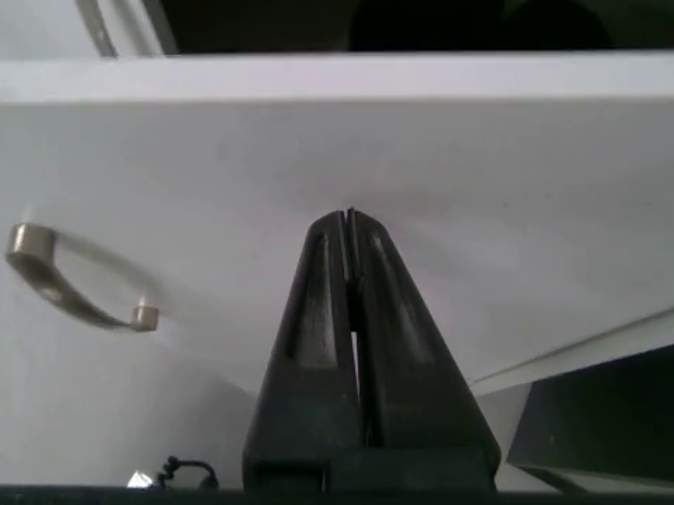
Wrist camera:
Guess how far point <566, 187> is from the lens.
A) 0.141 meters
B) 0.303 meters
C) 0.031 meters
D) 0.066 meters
A

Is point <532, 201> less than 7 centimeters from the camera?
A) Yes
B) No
B

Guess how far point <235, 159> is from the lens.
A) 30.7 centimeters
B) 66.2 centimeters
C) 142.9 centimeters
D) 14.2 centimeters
D

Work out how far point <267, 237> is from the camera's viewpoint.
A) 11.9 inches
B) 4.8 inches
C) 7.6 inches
C

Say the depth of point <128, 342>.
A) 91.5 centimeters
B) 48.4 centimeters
A

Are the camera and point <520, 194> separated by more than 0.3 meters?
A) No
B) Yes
A

